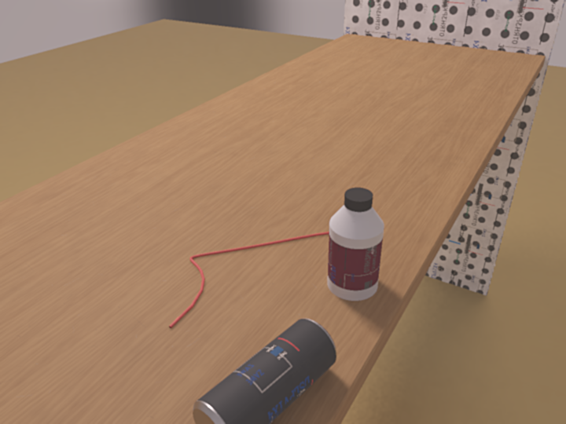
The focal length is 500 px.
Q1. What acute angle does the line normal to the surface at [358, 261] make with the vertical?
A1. 90 deg

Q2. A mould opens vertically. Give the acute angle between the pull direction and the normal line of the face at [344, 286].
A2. 89 deg

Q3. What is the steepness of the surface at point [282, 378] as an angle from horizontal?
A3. 41 deg

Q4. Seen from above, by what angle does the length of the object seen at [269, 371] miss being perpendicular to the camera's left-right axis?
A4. 44 deg

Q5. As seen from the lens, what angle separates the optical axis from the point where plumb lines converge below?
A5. 58 deg

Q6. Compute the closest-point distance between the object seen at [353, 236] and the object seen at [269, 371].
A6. 87 mm

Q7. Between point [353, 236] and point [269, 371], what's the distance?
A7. 172 mm

